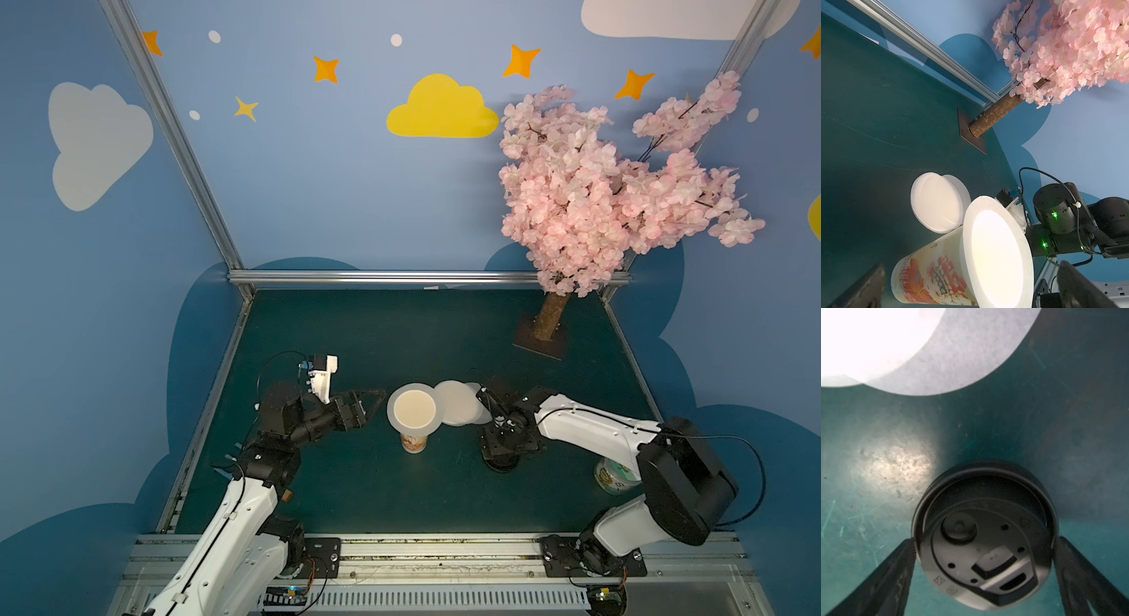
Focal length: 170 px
[request] how far sideways is the black round lid seen at (985, 536) from the tool tip
[reply] right by 3 mm
